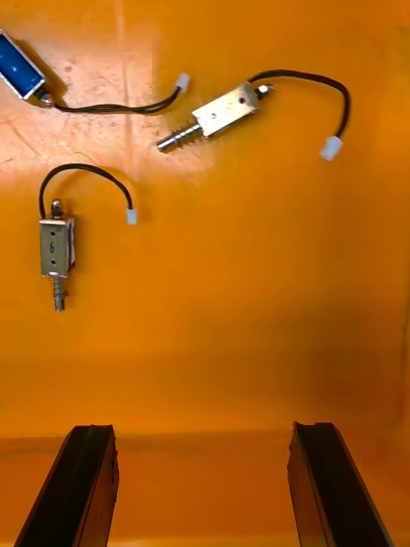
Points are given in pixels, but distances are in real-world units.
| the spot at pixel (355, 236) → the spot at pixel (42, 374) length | 0.197 m |
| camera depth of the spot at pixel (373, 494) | 0.206 m |
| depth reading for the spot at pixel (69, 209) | 0.210 m |
